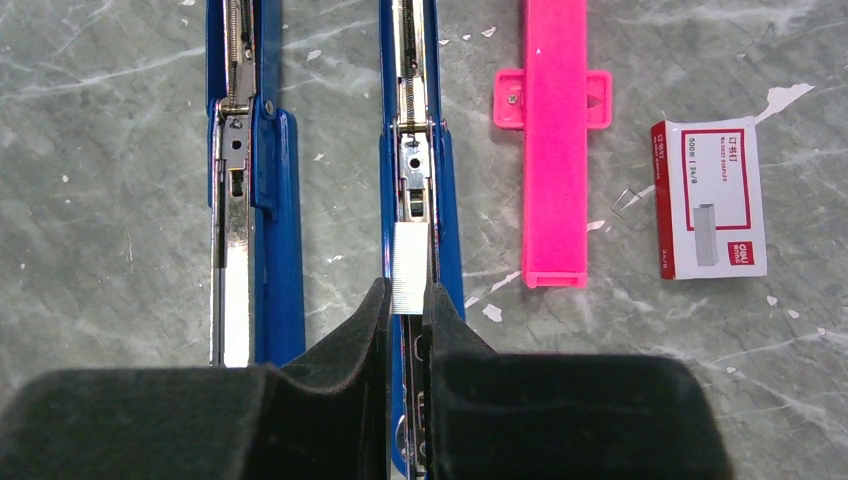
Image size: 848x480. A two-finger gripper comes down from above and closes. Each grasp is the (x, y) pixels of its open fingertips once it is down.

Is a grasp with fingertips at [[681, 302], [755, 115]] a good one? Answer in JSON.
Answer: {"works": true}

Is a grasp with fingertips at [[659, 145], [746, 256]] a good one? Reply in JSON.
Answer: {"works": false, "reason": "too_narrow"}

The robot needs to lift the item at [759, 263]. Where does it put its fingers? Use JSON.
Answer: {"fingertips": [[633, 203], [771, 197]]}

